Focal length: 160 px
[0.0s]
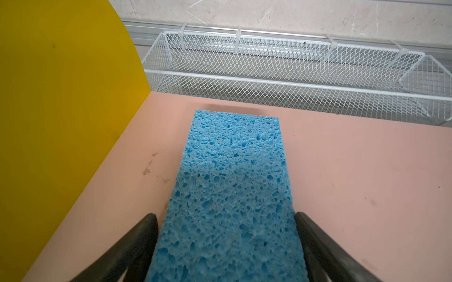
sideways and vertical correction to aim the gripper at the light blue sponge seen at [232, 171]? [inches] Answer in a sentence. Lining the jaws up with the light blue sponge seen at [232, 171] requires a translation of 0.2 inches right and 0.8 inches up.
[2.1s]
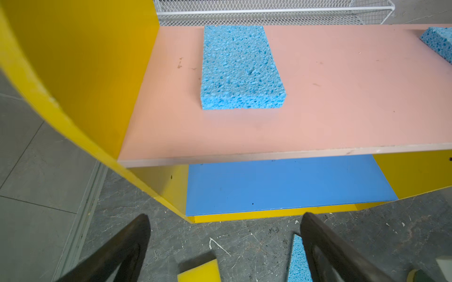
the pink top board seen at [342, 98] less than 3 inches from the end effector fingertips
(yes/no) no
